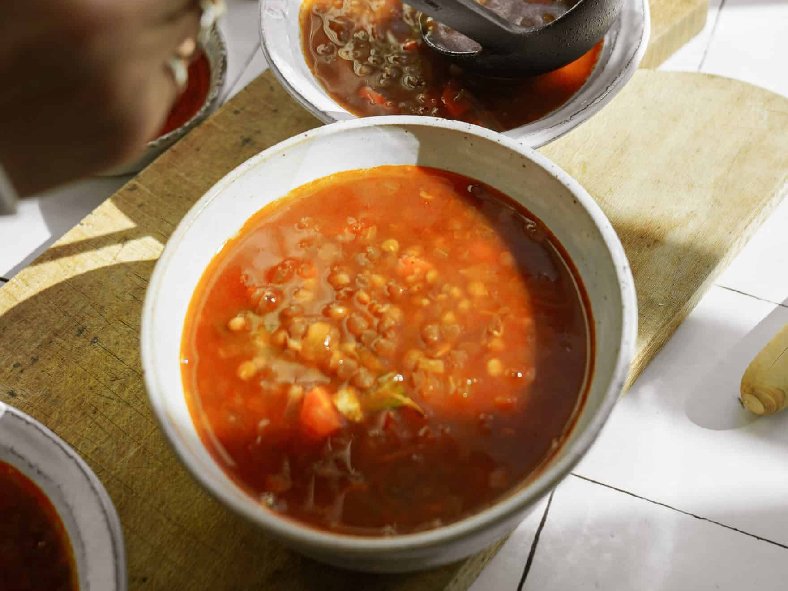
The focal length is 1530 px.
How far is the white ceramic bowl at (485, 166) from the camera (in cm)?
57.2
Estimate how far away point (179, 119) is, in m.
0.722
